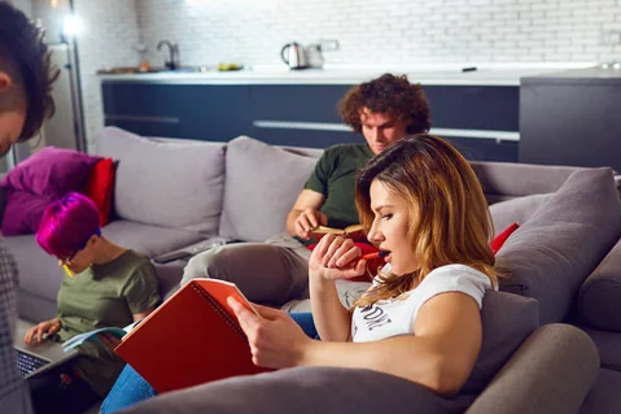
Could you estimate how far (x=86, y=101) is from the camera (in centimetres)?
785

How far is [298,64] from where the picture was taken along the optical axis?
22.3ft

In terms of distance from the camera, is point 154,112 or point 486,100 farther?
point 154,112

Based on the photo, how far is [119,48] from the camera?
8185mm

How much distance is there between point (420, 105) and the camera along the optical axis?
9.64ft

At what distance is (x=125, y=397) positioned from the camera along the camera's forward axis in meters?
1.75

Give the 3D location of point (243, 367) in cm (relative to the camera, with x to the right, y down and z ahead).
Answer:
(-14, 32, 154)

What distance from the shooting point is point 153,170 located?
155 inches

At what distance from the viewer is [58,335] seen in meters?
2.74

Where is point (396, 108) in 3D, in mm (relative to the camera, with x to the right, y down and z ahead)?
(320, -369, 2876)

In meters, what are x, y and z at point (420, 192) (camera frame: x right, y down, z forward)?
(0.21, -0.03, 1.49)

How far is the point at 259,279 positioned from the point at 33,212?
173 cm

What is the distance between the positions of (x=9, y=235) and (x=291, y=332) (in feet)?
9.88

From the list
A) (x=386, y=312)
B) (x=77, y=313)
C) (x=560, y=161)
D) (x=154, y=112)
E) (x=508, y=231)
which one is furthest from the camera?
(x=154, y=112)

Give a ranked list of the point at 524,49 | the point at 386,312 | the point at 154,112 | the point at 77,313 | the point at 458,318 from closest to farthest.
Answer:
the point at 458,318
the point at 386,312
the point at 77,313
the point at 524,49
the point at 154,112

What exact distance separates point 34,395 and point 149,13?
21.6 feet

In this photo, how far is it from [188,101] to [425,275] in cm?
568

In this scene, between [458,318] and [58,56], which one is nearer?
[458,318]

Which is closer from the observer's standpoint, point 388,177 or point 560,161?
point 388,177

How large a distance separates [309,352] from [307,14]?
607 cm

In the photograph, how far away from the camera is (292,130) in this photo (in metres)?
6.15

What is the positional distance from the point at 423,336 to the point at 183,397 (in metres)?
0.46

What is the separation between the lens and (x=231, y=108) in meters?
6.55
